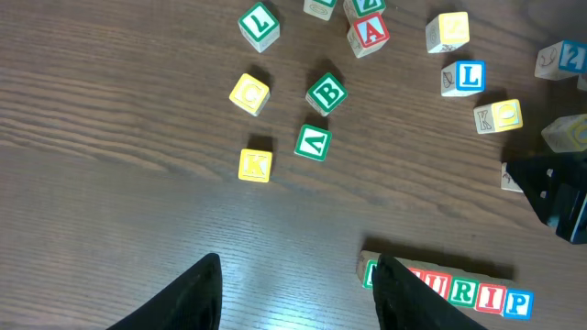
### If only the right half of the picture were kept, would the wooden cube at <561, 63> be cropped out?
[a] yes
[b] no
[b]

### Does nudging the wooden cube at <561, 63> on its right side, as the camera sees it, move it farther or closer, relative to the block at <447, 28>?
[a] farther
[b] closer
[b]

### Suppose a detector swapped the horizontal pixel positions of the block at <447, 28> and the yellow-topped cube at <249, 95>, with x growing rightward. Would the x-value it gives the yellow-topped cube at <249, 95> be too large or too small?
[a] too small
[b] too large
[b]

